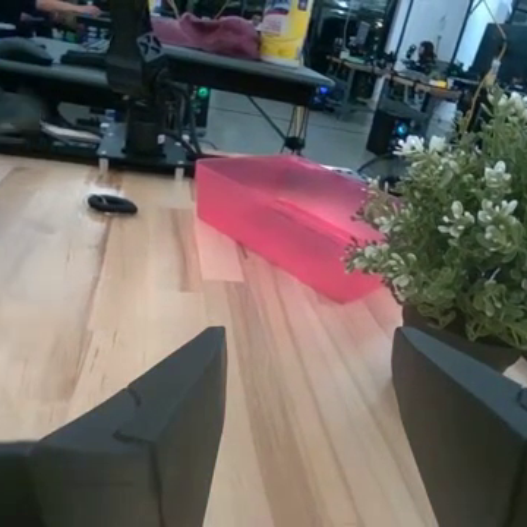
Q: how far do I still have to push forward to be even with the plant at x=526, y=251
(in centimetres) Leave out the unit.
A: 12.4
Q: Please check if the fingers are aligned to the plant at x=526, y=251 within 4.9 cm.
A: No
